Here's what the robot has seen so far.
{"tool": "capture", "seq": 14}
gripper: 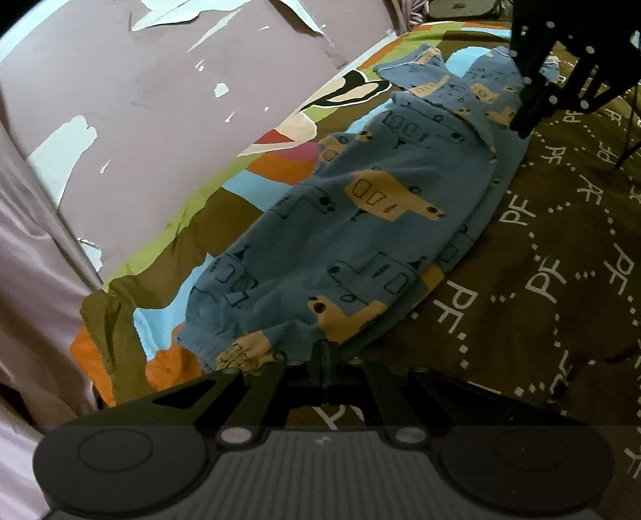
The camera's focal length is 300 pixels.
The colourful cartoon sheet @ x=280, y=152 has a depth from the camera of 371 millimetres.
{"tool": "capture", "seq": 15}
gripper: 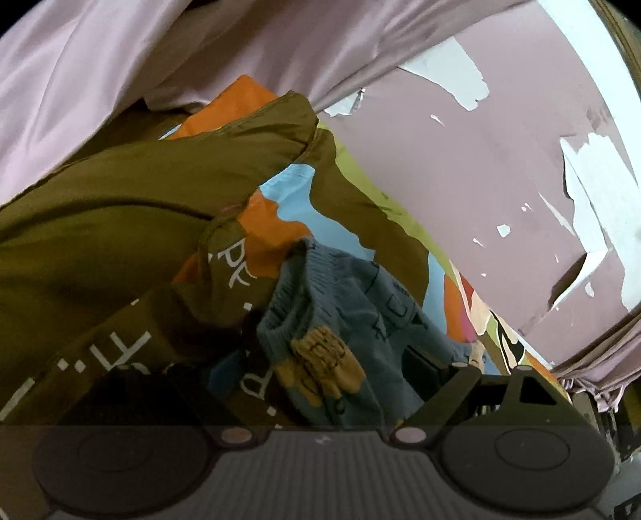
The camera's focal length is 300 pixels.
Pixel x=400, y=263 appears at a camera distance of 290 millimetres.
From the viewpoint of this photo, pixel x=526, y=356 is 492 millimetres away.
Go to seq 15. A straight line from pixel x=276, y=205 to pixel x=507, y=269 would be 462 millimetres long.
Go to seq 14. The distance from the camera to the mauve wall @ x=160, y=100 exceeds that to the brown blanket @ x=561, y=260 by 181 millimetres.
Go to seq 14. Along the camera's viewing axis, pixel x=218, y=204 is 338 millimetres out.
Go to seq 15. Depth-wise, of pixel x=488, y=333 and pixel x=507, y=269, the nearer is pixel x=488, y=333.
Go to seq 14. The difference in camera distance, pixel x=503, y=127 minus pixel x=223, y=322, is 36 millimetres.
